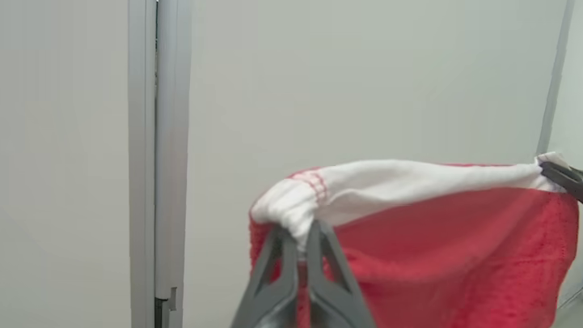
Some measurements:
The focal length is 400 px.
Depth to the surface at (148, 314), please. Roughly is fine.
52 centimeters.
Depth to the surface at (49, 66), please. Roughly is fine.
42 centimeters.
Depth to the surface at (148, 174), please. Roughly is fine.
50 centimeters.
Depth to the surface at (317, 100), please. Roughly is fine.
63 centimeters.
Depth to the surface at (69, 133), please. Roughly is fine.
44 centimeters.
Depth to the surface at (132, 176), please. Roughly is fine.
48 centimeters.
